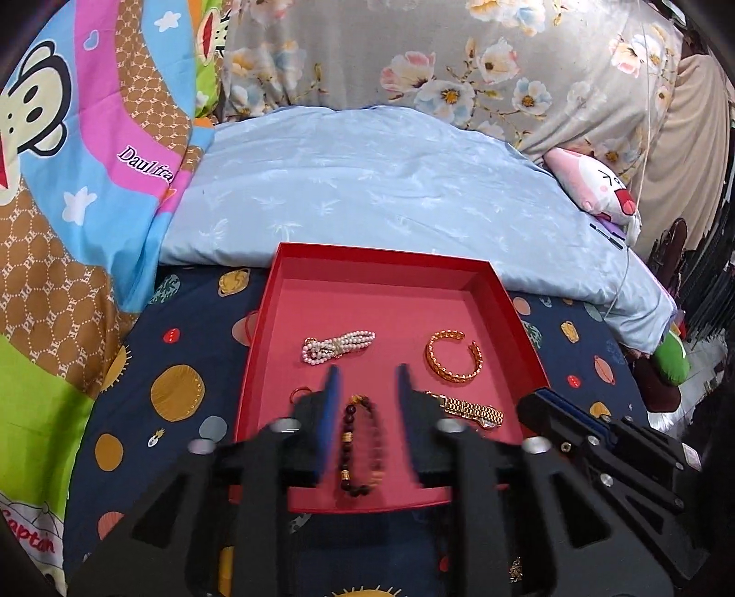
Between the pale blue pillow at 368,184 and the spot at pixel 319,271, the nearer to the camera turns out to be the spot at pixel 319,271.
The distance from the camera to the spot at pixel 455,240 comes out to 367 mm.
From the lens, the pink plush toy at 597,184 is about 678 mm away.
